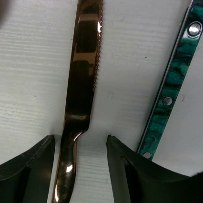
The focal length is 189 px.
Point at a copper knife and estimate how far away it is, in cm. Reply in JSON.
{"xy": [82, 71], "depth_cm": 13.0}
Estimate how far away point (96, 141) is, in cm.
15.2
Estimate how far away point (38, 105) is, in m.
0.14
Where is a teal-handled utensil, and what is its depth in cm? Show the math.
Pixel: (172, 91)
Edge pixels: (164, 74), (183, 81)
Apparent span = √((183 − 164)² + (81 − 74)²) = 20 px
Physical span ≈ 1.3 cm
Depth = focal length × physical span ÷ apparent span = 189 × 1.3 ÷ 20 = 12.3 cm
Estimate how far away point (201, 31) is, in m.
0.11
